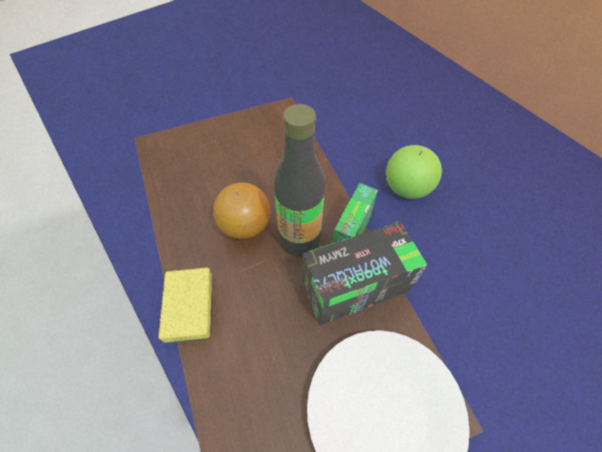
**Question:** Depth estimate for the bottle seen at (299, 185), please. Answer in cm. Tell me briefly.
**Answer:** I'd say 39 centimeters.

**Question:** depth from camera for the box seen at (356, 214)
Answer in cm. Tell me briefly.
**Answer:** Looks like 47 centimeters.

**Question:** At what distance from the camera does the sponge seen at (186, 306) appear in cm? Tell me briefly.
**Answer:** 46 centimeters or so.

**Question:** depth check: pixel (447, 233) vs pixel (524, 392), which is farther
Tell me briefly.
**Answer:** Pixel (447, 233) is more distant.

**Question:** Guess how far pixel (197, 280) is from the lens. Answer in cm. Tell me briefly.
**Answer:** 47 centimeters from the camera.

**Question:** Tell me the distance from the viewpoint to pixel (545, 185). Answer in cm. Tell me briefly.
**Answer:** 59 centimeters or so.

